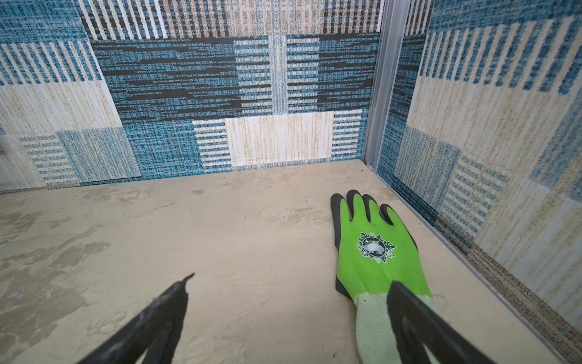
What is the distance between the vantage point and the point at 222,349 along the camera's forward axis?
0.189 m

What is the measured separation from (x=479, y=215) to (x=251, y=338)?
1.100 ft

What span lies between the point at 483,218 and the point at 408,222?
0.302ft

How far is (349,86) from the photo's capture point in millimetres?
468

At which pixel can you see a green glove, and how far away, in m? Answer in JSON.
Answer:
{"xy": [374, 252], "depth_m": 0.251}

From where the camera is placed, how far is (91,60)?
14.90 inches

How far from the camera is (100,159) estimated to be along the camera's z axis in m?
0.456

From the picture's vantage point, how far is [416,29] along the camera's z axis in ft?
1.202

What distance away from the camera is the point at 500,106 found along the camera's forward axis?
0.831ft

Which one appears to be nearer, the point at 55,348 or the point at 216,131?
the point at 55,348

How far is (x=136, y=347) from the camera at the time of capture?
0.212 feet

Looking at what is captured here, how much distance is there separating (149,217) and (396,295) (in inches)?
15.04

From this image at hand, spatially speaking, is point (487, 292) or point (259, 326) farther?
point (487, 292)

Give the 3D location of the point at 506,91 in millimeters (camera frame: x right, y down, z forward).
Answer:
(263, -99, 246)

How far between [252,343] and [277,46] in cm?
45.2

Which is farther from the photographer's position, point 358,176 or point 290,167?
point 290,167

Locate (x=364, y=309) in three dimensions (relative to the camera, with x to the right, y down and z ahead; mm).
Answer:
(74, 118, 199)

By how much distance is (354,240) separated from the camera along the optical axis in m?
0.266
